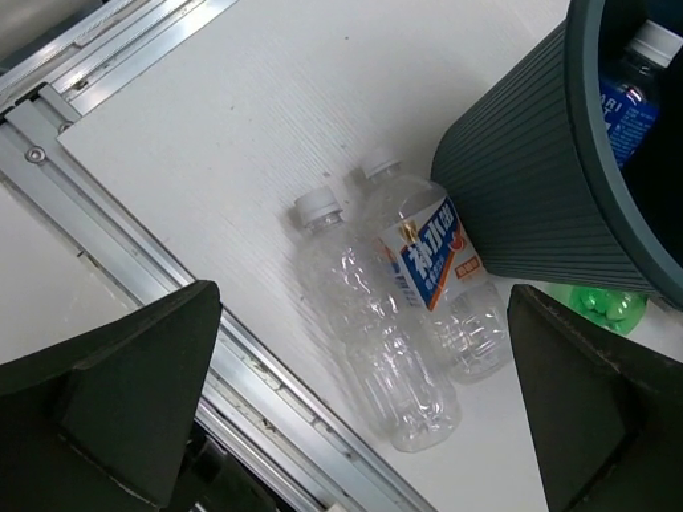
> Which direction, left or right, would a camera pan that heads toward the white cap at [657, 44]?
right
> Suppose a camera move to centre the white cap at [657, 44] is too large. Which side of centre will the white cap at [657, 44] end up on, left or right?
left
